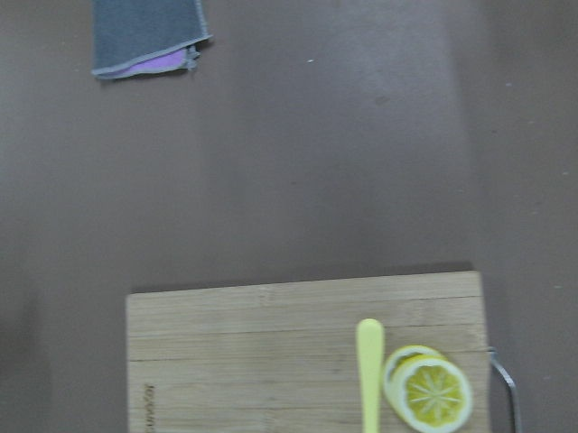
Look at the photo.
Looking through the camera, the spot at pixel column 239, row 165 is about 42.0 cm away.
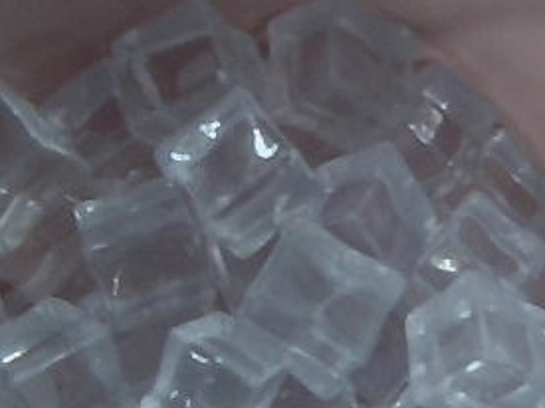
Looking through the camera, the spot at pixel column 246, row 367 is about 17.8 cm away.
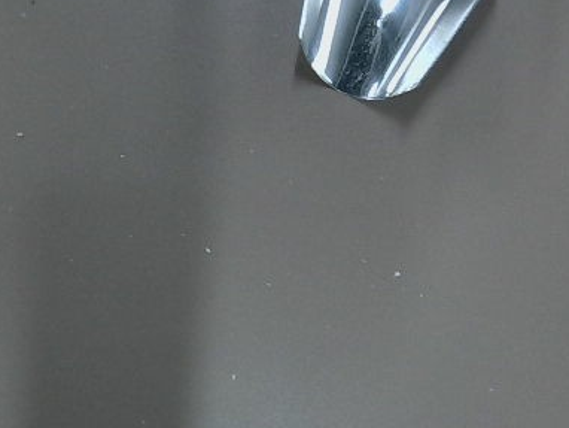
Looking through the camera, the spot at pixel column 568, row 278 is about 37.2 cm away.
